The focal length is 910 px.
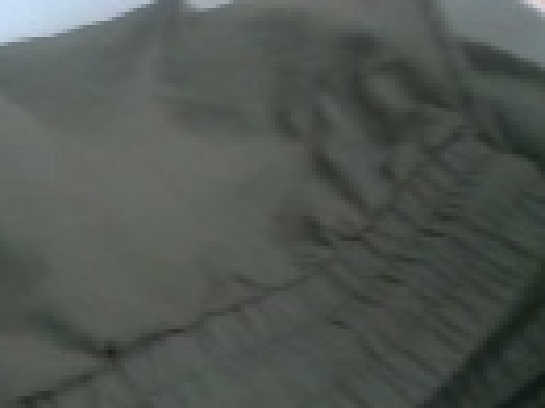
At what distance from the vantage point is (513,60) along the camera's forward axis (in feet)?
0.99

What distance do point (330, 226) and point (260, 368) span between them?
59 millimetres

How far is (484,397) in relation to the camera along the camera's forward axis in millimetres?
242

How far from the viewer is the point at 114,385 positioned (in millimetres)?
197

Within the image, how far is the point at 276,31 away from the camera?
28.7 centimetres

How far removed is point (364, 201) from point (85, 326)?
0.333ft

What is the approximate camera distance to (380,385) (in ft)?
0.75

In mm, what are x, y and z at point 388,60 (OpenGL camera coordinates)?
(36, 45, -282)

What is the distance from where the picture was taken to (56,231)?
20.8 centimetres

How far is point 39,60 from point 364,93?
10.1cm

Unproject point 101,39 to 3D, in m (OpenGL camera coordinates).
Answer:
(-0.056, 0.054, -0.290)

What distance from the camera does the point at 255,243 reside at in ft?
0.86

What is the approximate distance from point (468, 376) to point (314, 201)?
6.6 centimetres

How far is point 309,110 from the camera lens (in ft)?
0.95

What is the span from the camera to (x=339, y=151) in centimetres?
28.1

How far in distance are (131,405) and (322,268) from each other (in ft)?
0.26

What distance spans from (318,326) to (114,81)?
108 millimetres

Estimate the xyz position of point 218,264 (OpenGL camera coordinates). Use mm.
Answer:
(-14, -15, -236)
